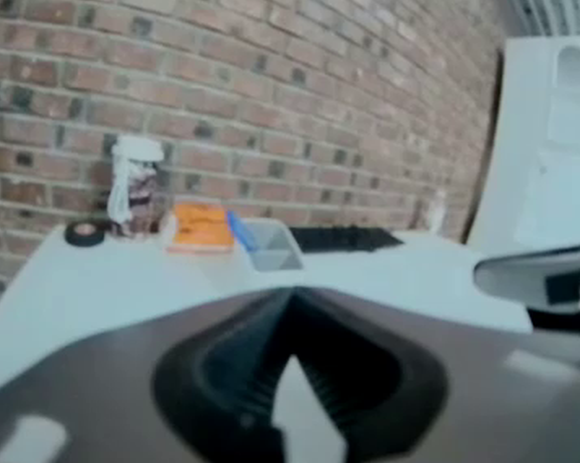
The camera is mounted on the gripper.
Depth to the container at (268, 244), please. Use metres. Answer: around 0.459 metres
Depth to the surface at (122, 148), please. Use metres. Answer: around 0.334 metres
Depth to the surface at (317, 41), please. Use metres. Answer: around 0.476 metres
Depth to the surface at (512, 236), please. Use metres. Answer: around 1.107 metres
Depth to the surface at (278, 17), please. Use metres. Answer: around 0.409 metres
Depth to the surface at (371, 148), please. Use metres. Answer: around 0.703 metres
